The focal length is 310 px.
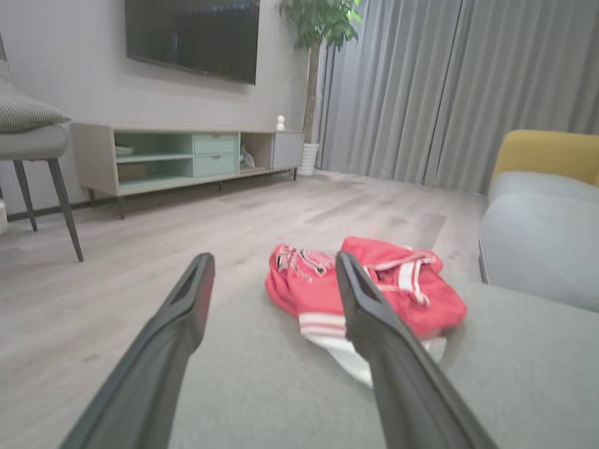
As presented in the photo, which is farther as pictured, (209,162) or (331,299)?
(209,162)

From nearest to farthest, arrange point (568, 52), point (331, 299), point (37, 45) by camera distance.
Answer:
point (331, 299)
point (37, 45)
point (568, 52)

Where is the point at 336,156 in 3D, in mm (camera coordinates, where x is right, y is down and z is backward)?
(470, -880, -4038)

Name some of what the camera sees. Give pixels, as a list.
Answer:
- low TV cabinet (171, 159)

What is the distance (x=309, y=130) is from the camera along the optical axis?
3.459 m

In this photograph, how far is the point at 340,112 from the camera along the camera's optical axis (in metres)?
3.906

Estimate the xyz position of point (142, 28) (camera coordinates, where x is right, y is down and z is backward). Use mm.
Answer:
(-925, -1161, -1741)

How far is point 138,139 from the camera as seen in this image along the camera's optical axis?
1.931 m

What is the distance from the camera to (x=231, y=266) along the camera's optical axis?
49.38 inches

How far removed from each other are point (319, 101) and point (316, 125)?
297 mm

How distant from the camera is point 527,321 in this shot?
366 millimetres

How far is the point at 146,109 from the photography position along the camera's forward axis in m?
1.972

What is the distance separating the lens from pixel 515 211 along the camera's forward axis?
117.6 centimetres

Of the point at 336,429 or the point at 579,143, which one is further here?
the point at 579,143

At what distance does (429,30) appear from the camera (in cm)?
330.7

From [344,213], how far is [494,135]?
2.120 meters

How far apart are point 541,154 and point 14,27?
3408 mm

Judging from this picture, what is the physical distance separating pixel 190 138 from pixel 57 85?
74.6 cm
